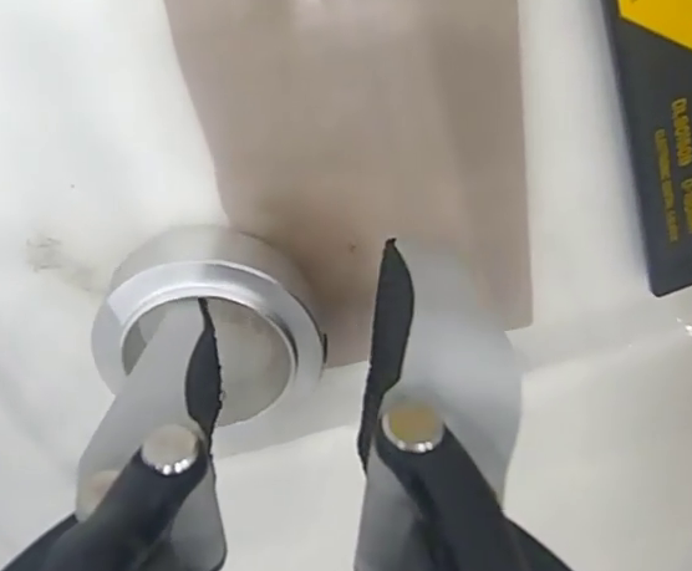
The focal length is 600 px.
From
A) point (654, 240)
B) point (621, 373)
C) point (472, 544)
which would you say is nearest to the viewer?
point (472, 544)

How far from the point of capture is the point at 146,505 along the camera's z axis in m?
0.08

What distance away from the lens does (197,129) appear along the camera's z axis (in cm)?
11.4

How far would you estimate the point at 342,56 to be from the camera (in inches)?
4.33

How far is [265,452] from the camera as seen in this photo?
0.16 metres

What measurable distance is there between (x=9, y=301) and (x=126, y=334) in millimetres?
35

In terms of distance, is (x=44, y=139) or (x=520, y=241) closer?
(x=44, y=139)

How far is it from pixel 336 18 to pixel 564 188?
59 millimetres

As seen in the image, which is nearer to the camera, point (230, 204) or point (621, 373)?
point (230, 204)

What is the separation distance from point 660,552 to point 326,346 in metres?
0.16

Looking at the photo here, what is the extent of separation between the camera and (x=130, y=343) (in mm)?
122

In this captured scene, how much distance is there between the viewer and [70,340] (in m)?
0.14

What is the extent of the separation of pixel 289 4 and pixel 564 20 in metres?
0.05

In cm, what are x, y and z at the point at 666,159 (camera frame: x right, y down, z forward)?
(6.1, -2.4, 11.8)

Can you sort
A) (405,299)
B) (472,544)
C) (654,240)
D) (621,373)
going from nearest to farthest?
(472,544)
(405,299)
(654,240)
(621,373)

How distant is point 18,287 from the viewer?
5.10 inches

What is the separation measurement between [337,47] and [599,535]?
6.92 inches

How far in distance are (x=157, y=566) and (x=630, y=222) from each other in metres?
0.12

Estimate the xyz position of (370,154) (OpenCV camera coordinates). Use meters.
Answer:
(0.005, -0.026, 0.120)

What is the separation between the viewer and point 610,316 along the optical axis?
0.15 meters

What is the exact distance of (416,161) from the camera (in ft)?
0.40

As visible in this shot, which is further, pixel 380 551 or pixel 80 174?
pixel 80 174

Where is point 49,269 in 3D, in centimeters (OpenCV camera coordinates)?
(-6.5, -0.4, 12.7)
